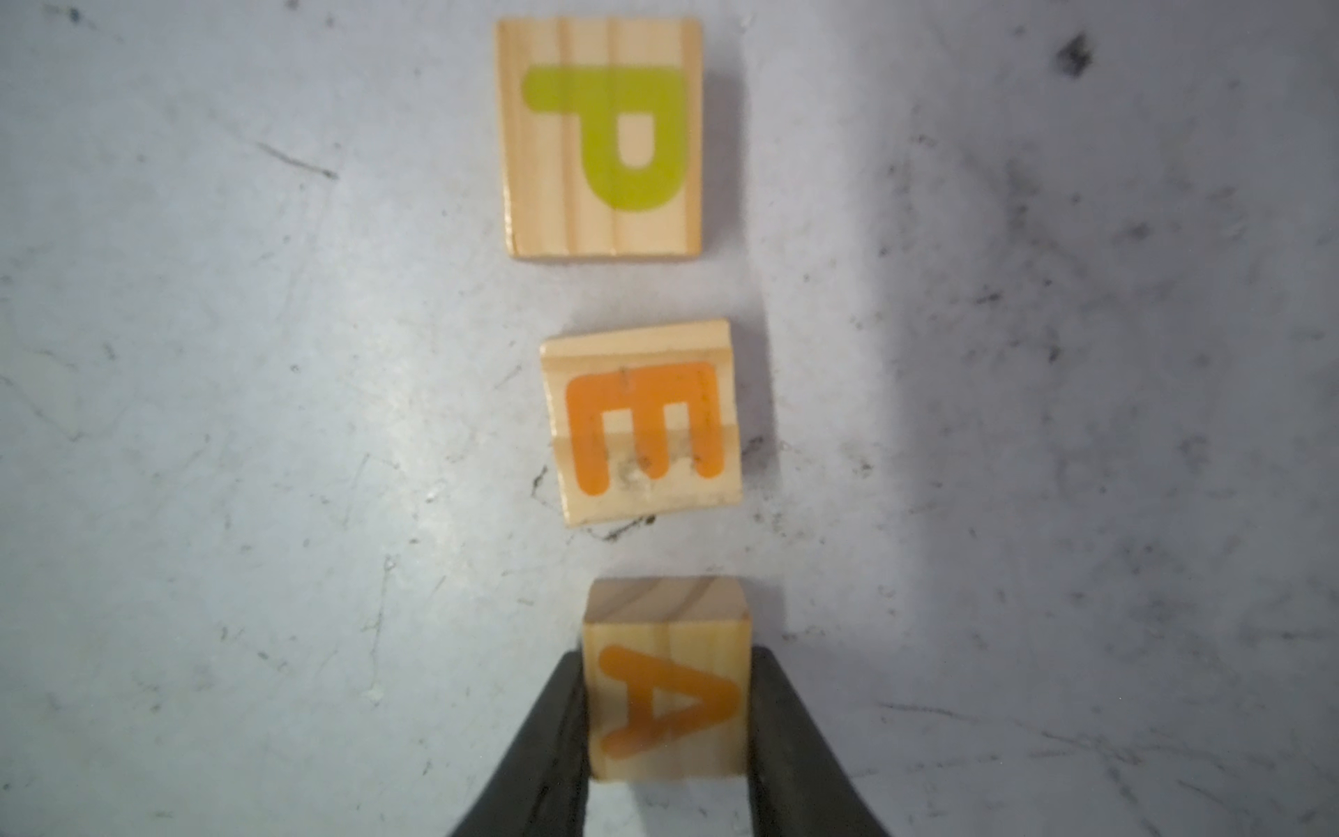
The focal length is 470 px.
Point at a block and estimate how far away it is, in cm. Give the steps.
Pixel: (597, 79)
Edges: (501, 138), (701, 136)
Size in pixels = √((701 - 501)² + (138 - 136)²) = 200 px
Real size ≈ 2.9 cm
Distance = focal length · real size / size in pixels = 470 · 2.9 / 200 = 6.8 cm
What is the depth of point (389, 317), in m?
0.085
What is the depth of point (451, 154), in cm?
8.1
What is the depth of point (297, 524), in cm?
9.1
